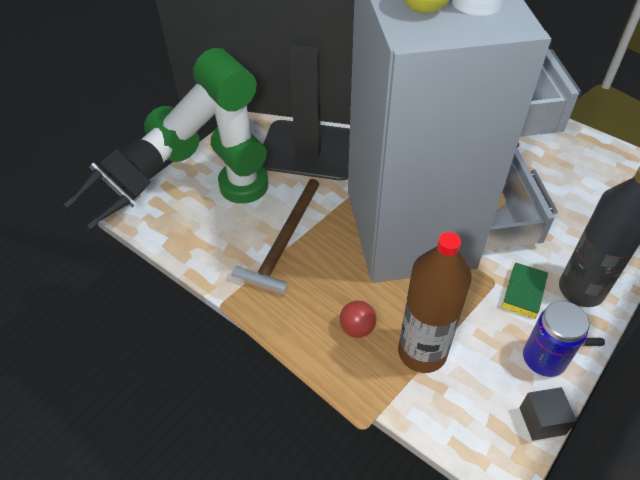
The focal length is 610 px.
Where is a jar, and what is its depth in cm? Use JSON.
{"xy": [556, 338], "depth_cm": 96.5}
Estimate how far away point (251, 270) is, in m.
1.173
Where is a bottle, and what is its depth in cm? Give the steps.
Location: (434, 305)
Edges: (408, 294), (461, 310)
Size in pixels = sqrt((461 - 408)^2 + (310 - 294)^2) = 55 px
Physical size: about 8.2 cm
Distance = focal length * physical size / size in pixels = 610 * 8.2 / 55 = 90.9 cm
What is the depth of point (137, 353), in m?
2.014
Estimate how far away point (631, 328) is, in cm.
205.3
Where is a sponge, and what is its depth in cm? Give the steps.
Location: (525, 290)
Edges: (508, 286), (542, 295)
Size in pixels = sqrt((542 - 508)^2 + (295 - 286)^2) = 35 px
Physical size: about 6.2 cm
Distance = focal length * physical size / size in pixels = 610 * 6.2 / 35 = 108.1 cm
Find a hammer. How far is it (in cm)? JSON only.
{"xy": [278, 248], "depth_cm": 120.4}
